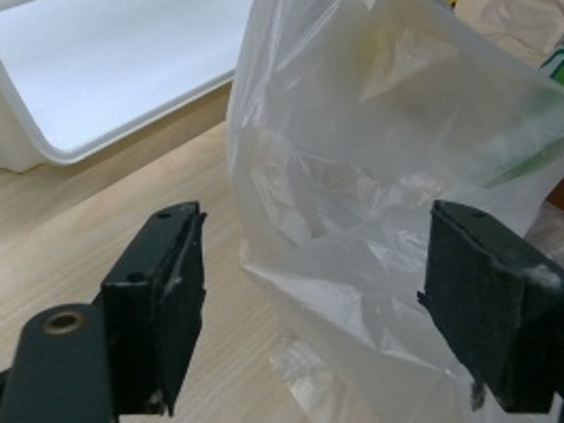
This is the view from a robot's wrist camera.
1. How far away from the viewer does the white tray near (41, 75) sit?
It's roughly 29.1 cm from the lens.
2. Which of the two, point (130, 109) or point (128, 285), is further from the camera?
That's point (130, 109).
3. Depth of point (543, 226) from the viewer?
Roughly 15.8 cm from the viewpoint.
4. Need the closer of point (26, 234) and point (226, 358) to the camera.
That's point (226, 358).
5. Which one is more distant from the lens: point (516, 294) or point (96, 207)?
Point (96, 207), I'd say.
